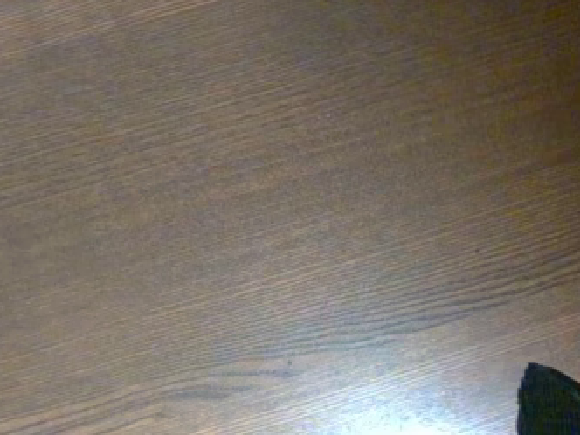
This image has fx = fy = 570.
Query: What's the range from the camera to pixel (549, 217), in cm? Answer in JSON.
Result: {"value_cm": 45.9}
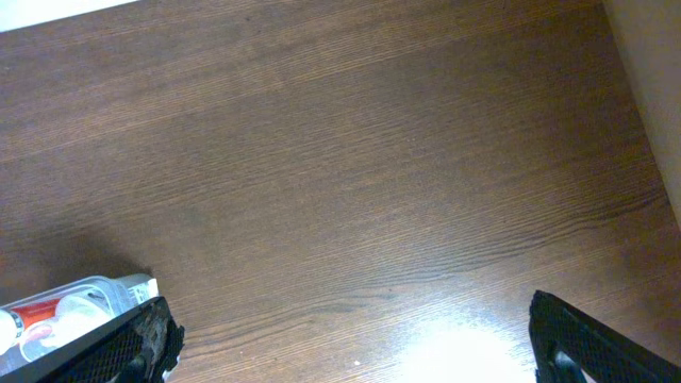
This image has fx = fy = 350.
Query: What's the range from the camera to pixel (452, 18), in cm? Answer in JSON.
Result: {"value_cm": 43.4}
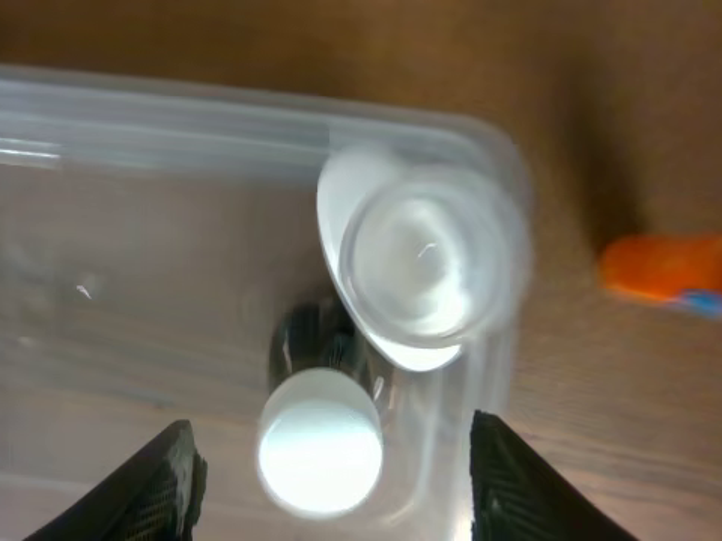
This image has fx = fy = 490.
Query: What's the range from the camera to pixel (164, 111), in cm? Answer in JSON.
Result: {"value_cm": 21.8}
